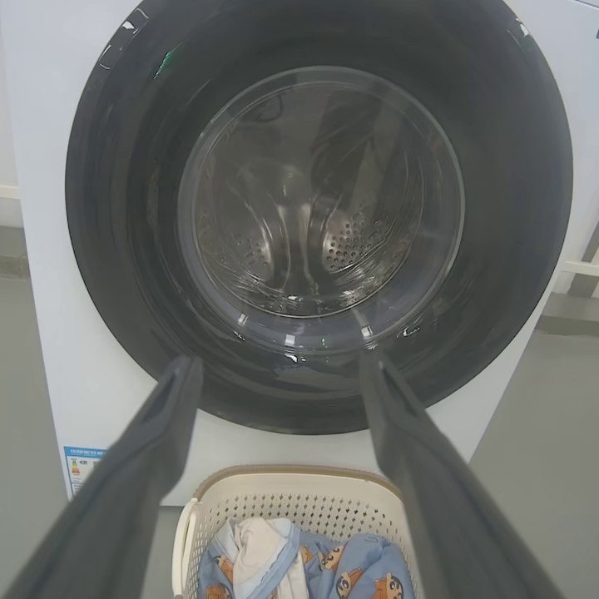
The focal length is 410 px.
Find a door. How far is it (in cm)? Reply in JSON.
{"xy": [508, 207], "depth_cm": 40.1}
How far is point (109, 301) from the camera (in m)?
0.42
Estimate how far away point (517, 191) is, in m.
0.39
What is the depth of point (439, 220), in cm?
44.1
